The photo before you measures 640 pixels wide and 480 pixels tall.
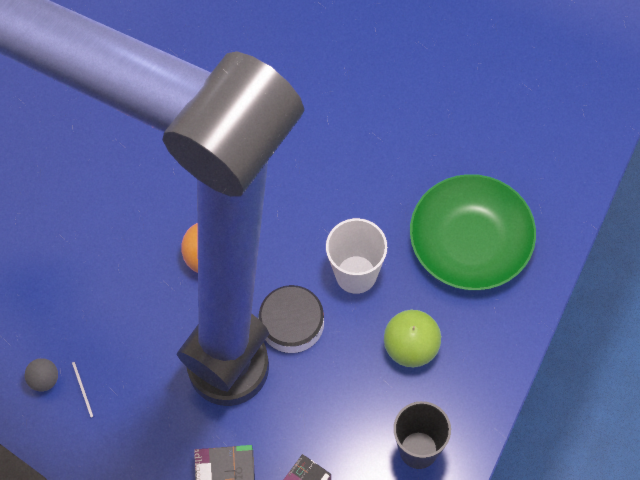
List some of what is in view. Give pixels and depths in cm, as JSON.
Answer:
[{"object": "cup", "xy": [421, 433], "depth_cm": 189.4}, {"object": "ball", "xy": [41, 374], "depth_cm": 189.4}]

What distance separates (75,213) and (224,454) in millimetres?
408

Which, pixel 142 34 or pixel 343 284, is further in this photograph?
pixel 142 34

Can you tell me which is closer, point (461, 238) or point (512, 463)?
point (461, 238)

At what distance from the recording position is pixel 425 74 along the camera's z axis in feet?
6.892

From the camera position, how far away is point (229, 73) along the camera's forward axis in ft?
3.889

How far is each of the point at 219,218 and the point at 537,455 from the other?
135.8 cm

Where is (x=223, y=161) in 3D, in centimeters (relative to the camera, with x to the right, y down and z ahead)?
(-7.5, -6.1, 115.9)

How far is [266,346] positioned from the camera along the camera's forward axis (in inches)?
76.67

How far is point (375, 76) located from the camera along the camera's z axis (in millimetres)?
2101

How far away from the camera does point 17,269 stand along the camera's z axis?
1.996 meters

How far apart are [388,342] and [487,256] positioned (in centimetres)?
19.8

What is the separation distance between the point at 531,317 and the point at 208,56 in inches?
23.34

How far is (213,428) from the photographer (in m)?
1.906

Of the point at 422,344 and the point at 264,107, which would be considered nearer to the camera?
the point at 264,107

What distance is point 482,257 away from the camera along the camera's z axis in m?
1.987

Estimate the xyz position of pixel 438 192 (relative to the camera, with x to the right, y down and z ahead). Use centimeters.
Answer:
(16.0, -6.4, 200.2)

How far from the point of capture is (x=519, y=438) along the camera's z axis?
256.0 centimetres
